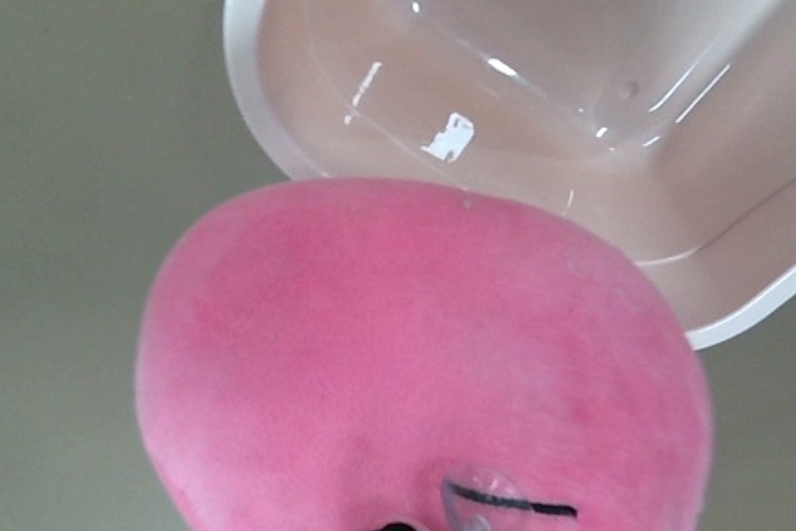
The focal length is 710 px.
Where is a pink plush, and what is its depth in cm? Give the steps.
Location: (356, 342)
Edges: (137, 404), (708, 457)
Apparent size = √((708 − 137)² + (457 − 404)²) = 573 px
True size ≈ 16.2 cm
Distance from the camera = focal length × true size / apparent size = 710 × 16.2 / 573 = 20.1 cm
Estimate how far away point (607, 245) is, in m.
0.218
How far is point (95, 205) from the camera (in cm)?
46.2
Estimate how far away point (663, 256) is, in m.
0.341
